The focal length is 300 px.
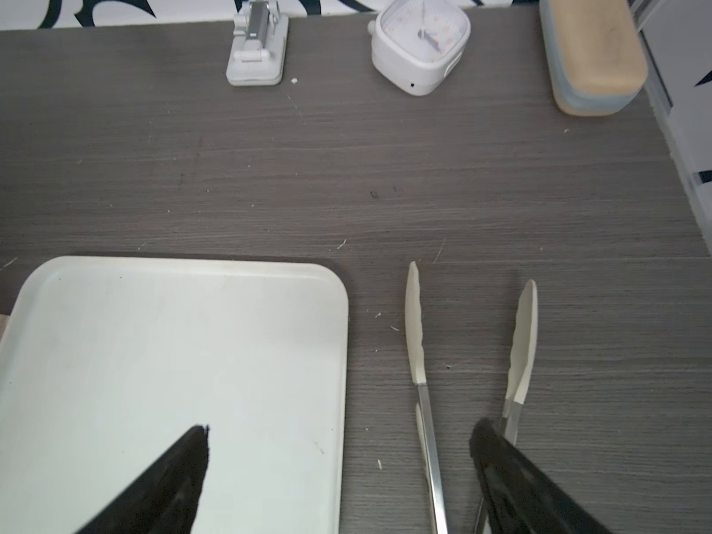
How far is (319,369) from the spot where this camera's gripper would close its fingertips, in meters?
0.159

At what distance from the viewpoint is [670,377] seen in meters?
0.247

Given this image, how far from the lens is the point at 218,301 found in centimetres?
26.6

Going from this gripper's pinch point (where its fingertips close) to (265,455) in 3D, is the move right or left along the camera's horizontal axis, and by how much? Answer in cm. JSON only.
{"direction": "left", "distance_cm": 6.5}

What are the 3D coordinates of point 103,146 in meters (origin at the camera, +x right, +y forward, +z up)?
(-0.292, 0.332, 0.130)

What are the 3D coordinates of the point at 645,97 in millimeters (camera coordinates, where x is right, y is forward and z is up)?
(309, 337, 169)

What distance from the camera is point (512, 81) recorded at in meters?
0.349

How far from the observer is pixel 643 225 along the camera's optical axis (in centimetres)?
29.0

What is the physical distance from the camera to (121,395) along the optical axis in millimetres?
242

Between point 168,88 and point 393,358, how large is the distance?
39.7 cm

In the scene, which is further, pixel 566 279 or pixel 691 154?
pixel 691 154

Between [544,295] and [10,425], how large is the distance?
1.537 feet

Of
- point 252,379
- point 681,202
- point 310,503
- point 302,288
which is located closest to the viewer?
point 310,503

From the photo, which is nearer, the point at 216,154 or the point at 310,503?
the point at 310,503

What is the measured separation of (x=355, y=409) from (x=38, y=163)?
432mm

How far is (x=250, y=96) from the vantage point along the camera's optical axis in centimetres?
35.1

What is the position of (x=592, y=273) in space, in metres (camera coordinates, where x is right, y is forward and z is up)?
(0.209, 0.275, -0.006)

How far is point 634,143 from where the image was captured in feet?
1.046

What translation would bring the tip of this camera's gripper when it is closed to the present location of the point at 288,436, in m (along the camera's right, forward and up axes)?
(-0.048, 0.138, -0.074)

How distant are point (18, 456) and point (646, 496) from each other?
1.582 ft

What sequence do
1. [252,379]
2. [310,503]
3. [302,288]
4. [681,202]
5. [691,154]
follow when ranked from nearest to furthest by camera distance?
[310,503]
[252,379]
[302,288]
[681,202]
[691,154]

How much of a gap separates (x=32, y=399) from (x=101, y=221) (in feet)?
0.531

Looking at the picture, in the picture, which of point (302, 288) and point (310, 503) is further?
point (302, 288)

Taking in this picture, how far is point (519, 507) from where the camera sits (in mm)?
72

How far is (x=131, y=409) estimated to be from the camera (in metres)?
0.238

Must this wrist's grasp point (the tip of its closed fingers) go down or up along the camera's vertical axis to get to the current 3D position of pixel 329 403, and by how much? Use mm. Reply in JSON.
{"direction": "down", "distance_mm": 52}

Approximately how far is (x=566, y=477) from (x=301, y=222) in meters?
0.289
